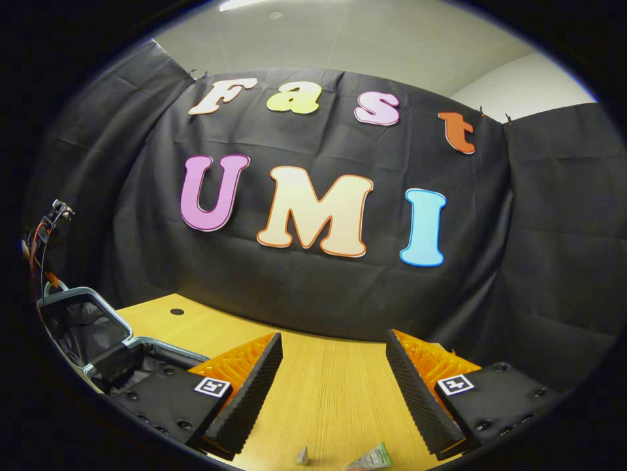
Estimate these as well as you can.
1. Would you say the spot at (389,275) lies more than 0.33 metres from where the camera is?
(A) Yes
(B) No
(A) Yes
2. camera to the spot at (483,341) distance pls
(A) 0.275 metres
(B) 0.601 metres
(B) 0.601 metres
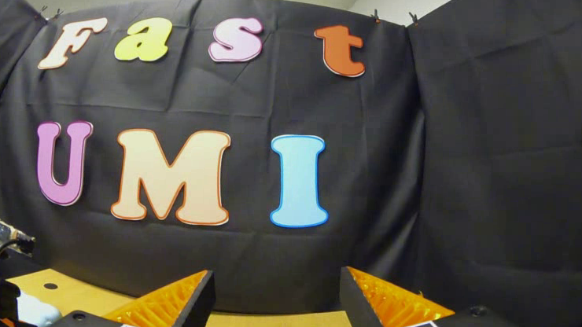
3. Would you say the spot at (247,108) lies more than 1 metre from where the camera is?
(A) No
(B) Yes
(A) No
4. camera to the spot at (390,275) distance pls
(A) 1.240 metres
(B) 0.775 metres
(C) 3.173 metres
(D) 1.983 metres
(B) 0.775 metres
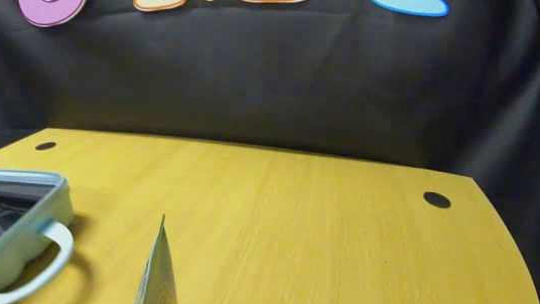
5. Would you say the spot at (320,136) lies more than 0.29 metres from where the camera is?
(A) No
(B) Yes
(B) Yes
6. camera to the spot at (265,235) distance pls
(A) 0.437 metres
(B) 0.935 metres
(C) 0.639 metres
(A) 0.437 metres
